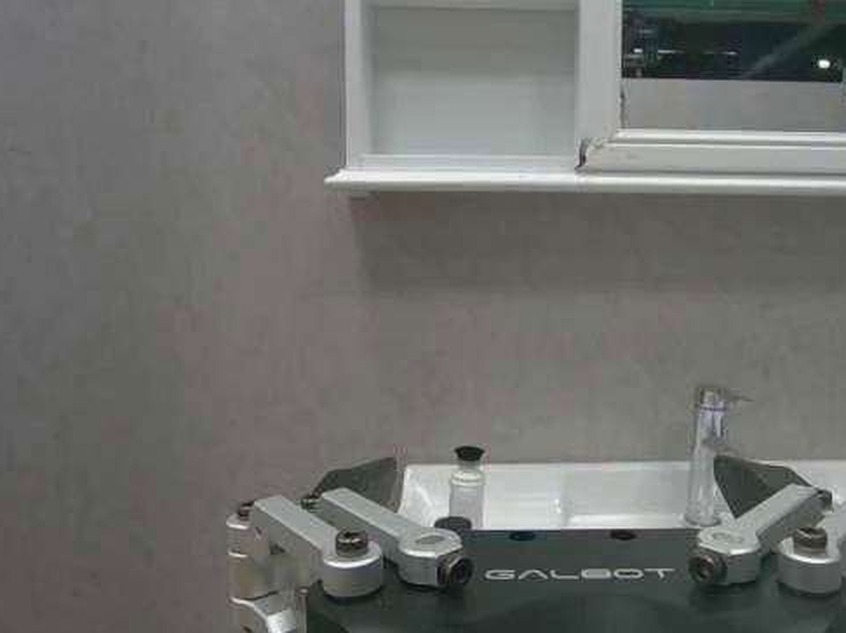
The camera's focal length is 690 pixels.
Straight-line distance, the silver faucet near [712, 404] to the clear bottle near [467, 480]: 33.4 centimetres.
